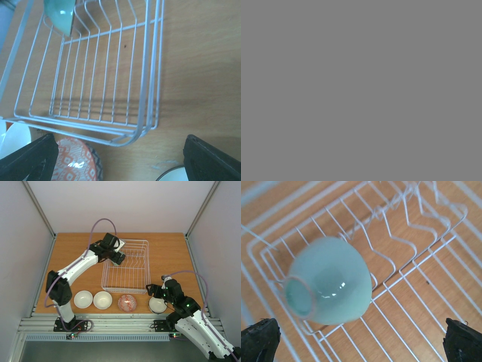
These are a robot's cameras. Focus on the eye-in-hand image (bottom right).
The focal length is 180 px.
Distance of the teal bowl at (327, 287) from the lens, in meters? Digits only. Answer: 0.187
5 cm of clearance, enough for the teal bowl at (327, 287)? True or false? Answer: false
